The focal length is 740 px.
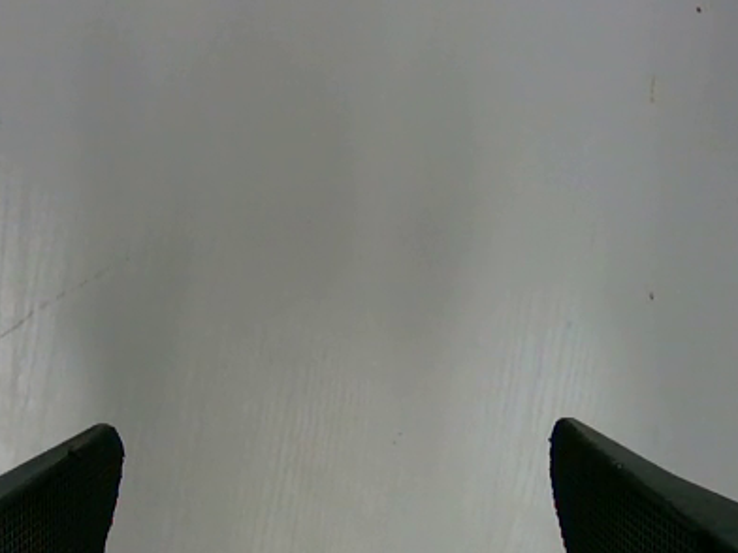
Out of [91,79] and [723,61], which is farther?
[723,61]

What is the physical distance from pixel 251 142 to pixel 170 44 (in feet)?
0.153

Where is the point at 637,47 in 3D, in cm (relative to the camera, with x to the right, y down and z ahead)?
(12.3, -10.5, 35.5)

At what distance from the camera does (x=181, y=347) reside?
287mm

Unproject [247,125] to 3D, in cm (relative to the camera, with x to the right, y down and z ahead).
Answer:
(-4.8, -5.9, 29.4)

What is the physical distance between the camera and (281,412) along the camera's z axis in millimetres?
301

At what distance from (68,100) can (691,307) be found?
299 millimetres

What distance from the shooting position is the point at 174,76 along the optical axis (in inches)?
11.20

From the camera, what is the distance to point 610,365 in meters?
0.356

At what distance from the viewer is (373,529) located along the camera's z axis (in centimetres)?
31.7

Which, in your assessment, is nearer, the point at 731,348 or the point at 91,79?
the point at 91,79

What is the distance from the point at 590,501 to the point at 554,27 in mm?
266

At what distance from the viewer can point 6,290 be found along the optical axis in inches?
10.44

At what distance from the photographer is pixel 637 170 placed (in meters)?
0.357

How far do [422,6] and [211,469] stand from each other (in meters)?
0.210

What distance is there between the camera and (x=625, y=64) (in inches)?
13.91

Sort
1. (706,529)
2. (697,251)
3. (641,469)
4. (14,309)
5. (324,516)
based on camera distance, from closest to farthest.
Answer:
(706,529)
(641,469)
(14,309)
(324,516)
(697,251)

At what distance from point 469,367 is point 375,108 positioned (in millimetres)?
119

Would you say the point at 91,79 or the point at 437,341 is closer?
the point at 91,79

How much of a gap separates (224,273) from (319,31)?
10.4cm

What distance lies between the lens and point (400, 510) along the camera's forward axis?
0.321m

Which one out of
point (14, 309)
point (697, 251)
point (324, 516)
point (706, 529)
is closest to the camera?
point (706, 529)

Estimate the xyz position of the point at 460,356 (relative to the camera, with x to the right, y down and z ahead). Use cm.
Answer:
(4.0, 3.6, 32.8)
